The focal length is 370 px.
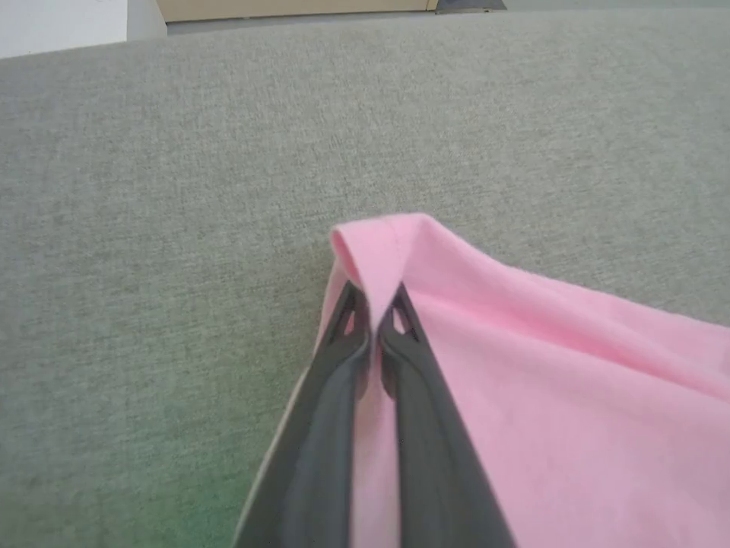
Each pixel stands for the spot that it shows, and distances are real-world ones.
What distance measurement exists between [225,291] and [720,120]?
22.6cm

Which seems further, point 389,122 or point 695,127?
point 695,127

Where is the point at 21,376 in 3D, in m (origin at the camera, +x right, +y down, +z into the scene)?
(-0.087, 0.026, 0.092)

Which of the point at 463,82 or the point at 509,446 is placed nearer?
the point at 509,446

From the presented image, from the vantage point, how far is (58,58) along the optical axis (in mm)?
132

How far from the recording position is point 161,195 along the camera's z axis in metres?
0.114

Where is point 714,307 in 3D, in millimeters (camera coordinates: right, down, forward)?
(123, 12, 131)

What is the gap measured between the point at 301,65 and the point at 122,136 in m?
0.070

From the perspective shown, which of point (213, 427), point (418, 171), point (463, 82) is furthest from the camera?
point (463, 82)

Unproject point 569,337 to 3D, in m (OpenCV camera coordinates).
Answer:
(0.064, 0.020, 0.119)

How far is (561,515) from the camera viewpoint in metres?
0.101

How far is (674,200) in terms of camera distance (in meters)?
0.145

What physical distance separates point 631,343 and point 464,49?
133 millimetres

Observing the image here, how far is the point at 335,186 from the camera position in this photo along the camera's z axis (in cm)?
12.4

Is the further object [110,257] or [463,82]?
[463,82]

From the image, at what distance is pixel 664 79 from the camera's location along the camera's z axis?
0.171 m

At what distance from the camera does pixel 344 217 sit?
120 millimetres

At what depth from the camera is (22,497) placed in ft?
0.276

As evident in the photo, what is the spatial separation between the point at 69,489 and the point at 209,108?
0.119 m

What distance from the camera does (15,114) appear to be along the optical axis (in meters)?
0.119

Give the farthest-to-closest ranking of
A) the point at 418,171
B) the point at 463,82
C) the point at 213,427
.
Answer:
the point at 463,82 > the point at 418,171 > the point at 213,427

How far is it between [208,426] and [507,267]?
98 mm

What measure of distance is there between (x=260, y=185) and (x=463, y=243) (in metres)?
0.068
